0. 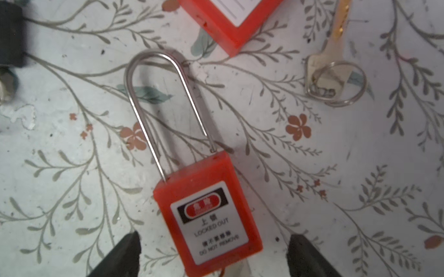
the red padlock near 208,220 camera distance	4.1 inches
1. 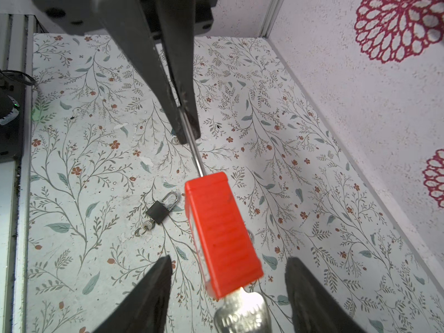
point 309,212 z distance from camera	16.5 inches
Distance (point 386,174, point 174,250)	22.2 inches
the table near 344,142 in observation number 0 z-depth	4.8 inches
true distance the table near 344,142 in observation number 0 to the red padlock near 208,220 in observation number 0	3.3 inches
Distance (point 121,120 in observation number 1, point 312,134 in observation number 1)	19.7 inches
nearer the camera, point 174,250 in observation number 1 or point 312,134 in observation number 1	point 174,250 in observation number 1
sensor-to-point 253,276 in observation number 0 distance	5.2 inches
